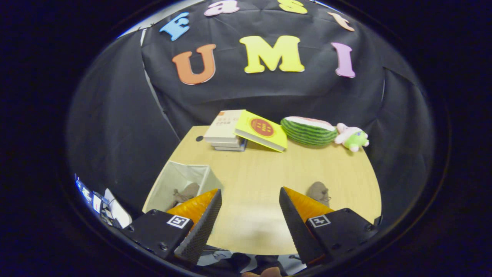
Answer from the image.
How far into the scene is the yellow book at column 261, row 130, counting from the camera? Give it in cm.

58.6

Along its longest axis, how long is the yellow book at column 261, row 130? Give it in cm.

26.4

